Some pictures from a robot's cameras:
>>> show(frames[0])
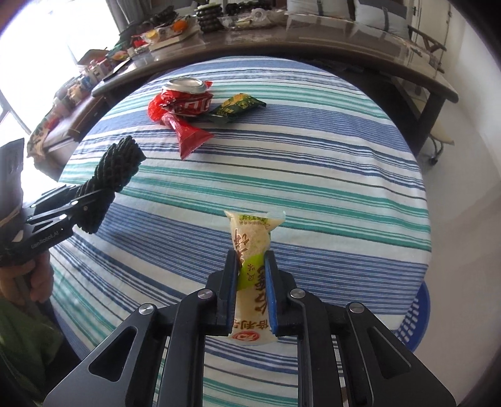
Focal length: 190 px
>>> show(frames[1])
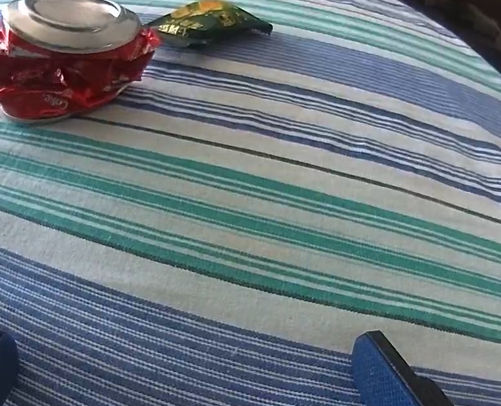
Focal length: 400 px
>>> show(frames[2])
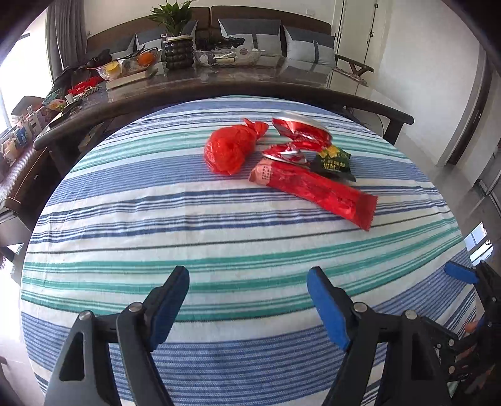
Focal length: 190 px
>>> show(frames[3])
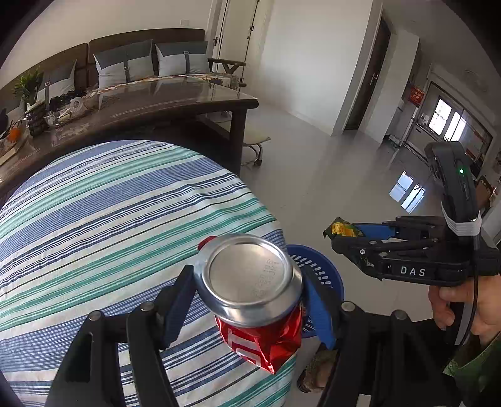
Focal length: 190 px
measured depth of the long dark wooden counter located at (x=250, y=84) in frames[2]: 34.4 cm
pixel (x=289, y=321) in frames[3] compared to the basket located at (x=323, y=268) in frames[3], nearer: pixel (x=289, y=321) in frames[3]
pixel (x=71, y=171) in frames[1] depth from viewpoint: 13.9 cm
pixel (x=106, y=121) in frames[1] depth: 16.0 cm
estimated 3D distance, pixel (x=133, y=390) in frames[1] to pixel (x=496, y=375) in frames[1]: 11.5 cm
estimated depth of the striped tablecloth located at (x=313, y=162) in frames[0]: 18.8 cm
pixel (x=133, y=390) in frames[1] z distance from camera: 9.3 cm
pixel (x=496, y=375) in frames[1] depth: 10.6 cm
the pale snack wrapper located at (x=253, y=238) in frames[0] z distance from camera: 11.7 cm
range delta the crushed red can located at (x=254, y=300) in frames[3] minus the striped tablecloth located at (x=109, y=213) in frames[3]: -13.0 cm
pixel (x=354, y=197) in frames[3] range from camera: 110.8 cm
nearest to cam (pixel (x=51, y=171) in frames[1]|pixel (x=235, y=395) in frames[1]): pixel (x=235, y=395) in frames[1]
